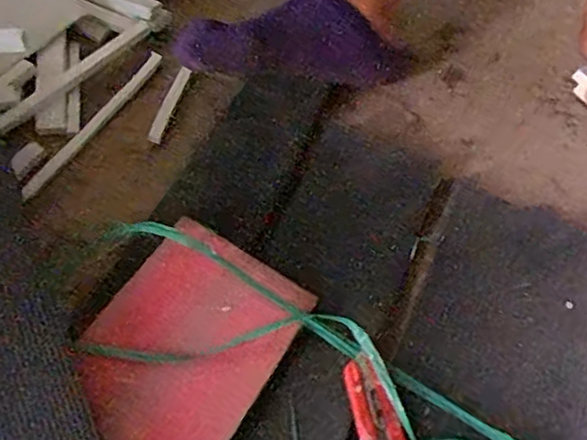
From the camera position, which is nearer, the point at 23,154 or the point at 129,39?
the point at 23,154

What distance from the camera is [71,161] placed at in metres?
0.540

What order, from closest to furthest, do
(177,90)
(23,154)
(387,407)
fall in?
(387,407) → (23,154) → (177,90)

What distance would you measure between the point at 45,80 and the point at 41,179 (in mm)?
108

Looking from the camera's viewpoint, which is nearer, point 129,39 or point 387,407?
point 387,407

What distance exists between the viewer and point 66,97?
565 mm

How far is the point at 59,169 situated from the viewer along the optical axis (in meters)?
0.534

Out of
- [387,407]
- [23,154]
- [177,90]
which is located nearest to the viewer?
[387,407]

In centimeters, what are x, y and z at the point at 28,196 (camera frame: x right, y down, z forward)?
(-22.9, -2.0, 51.7)

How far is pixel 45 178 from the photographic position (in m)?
0.527

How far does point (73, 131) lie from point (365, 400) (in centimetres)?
34.5

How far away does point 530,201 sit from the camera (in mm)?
613

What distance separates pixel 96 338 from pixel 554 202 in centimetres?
43.8

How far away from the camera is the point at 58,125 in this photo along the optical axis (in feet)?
1.801

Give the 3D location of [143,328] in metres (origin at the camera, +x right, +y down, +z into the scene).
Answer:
(-0.111, 0.079, 0.453)

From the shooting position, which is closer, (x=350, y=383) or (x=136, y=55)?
(x=350, y=383)

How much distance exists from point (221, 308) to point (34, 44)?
1.073ft

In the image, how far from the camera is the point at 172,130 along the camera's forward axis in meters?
0.573

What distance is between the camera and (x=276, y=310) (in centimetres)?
46.6

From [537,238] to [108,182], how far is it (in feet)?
1.315

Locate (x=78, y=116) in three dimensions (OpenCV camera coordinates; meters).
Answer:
(-0.202, -0.097, 0.562)

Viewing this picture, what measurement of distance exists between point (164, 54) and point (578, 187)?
0.427 metres

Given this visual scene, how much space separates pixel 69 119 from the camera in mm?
556
